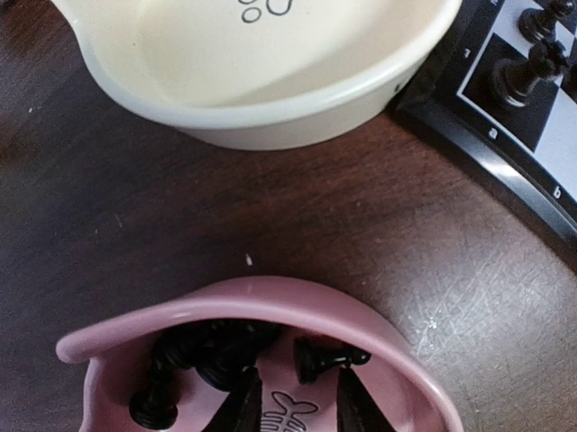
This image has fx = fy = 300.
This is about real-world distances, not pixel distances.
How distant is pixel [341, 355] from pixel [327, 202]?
about 50 mm
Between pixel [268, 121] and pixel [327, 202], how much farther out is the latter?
about 37 mm
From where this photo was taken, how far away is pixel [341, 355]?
about 86 mm
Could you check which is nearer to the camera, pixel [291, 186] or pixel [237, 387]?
pixel [237, 387]
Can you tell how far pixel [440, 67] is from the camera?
about 79 mm
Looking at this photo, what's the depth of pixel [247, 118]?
about 65 mm
